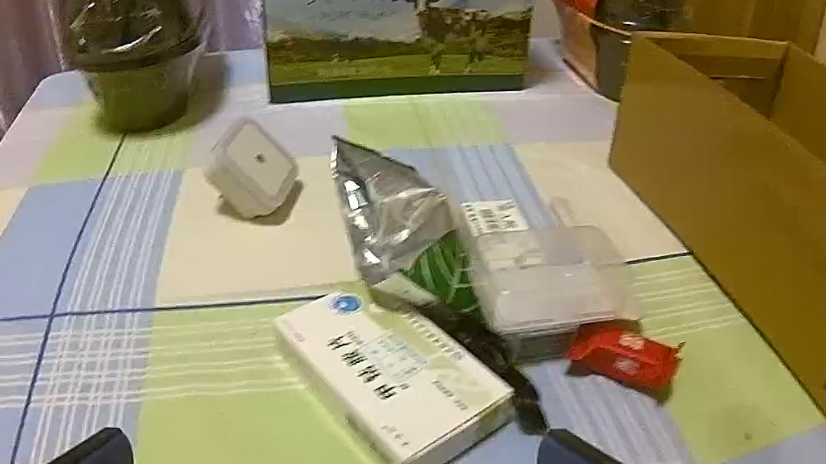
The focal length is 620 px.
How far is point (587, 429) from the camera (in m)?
0.31
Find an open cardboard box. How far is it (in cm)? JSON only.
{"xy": [788, 222], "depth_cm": 30.6}
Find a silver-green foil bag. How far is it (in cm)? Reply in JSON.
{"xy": [398, 222], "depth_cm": 38.0}
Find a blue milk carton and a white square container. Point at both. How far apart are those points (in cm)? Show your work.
Blue milk carton: at (403, 7), depth ≈ 55.0 cm
White square container: at (255, 168), depth ≈ 43.9 cm
Gap across the image ≈ 21.9 cm
Depth gap = 55.0 - 43.9 = 11.1 cm
Distance = sqrt(gap across the image^2 + depth gap^2) = sqrt(21.9^2 + 11.1^2) = 24.6 cm
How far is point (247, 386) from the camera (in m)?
0.34
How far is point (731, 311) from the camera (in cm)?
36.9
